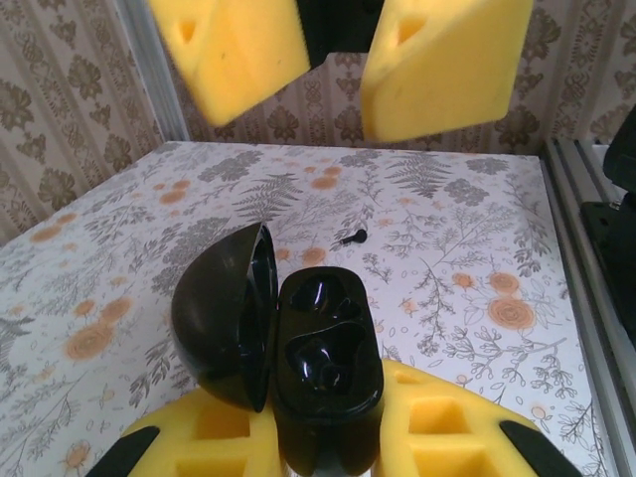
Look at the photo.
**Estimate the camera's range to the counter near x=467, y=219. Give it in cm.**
47.7 cm

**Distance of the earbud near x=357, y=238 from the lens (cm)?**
45.8 cm

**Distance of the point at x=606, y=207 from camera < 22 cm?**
nope

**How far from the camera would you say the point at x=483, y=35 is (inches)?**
2.8 in

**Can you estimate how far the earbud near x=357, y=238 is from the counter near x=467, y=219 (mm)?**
141 mm

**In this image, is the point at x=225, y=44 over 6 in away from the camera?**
nope

